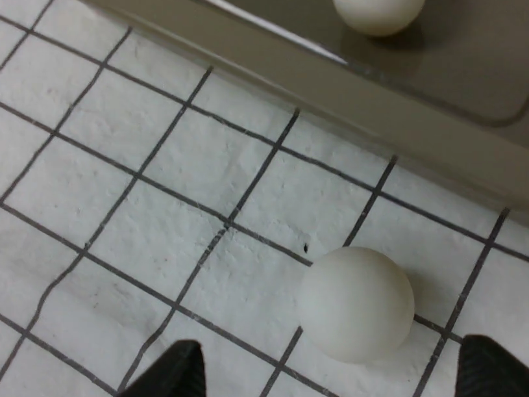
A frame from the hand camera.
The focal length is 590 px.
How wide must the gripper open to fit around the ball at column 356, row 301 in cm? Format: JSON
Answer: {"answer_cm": 3.9}
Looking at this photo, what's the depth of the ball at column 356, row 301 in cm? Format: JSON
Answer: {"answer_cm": 18.7}
